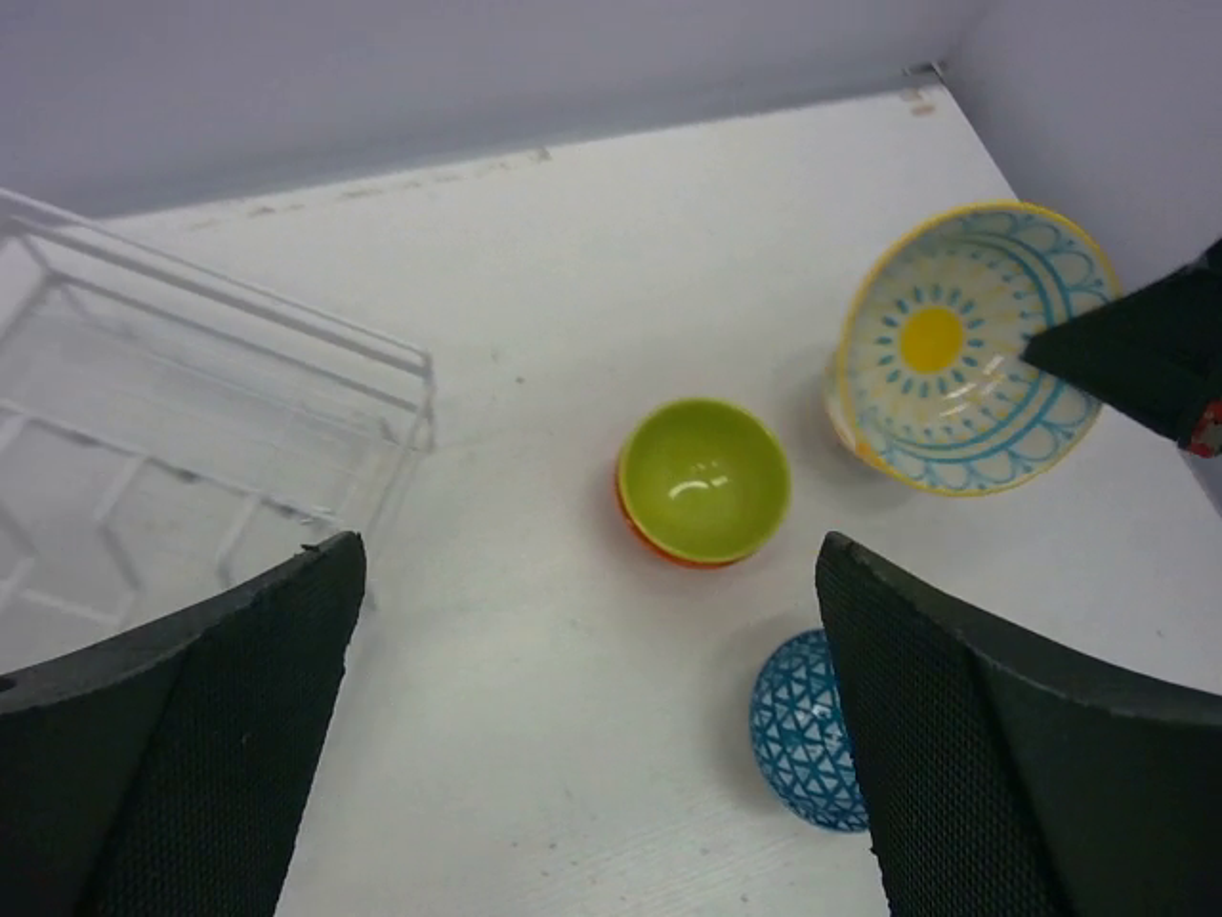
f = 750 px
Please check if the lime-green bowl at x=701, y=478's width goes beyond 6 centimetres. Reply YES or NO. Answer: YES.
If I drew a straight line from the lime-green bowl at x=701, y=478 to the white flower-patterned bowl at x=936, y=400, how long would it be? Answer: 19.7 centimetres.
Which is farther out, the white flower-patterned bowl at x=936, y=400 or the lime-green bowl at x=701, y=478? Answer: The lime-green bowl.
